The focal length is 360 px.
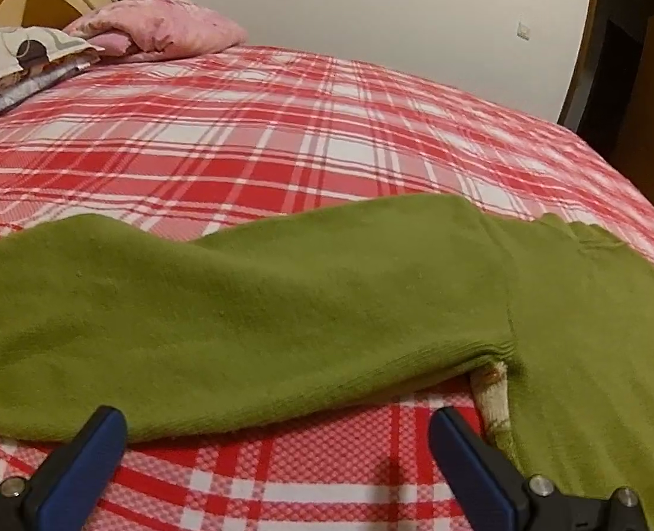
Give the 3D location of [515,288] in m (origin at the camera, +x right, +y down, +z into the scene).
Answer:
(0.123, 0.012, 0.212)

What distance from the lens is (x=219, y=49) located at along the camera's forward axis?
87.9 cm

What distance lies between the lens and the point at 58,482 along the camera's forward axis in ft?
0.18

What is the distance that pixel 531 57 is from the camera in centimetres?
169.2

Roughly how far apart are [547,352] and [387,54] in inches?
77.71

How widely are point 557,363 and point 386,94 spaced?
588 millimetres

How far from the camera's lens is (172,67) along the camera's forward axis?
1.894 feet

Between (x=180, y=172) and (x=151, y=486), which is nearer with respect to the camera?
(x=151, y=486)

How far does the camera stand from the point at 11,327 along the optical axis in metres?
0.11

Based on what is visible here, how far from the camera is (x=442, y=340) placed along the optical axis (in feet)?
0.47

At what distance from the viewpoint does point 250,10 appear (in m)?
1.50

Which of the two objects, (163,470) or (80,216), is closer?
(163,470)

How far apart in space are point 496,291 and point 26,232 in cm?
26.1

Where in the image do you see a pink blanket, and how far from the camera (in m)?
[162, 26], 0.673 m

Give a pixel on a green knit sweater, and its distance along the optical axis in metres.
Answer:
(345, 304), 0.159 metres

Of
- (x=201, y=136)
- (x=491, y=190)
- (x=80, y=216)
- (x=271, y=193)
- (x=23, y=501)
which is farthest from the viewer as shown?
(x=491, y=190)

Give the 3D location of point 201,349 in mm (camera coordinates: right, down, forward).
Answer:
(-47, 31, 128)

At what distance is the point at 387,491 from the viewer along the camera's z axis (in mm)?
107

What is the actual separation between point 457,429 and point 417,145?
0.36 metres

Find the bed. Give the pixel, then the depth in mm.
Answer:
[286, 127], 354 mm
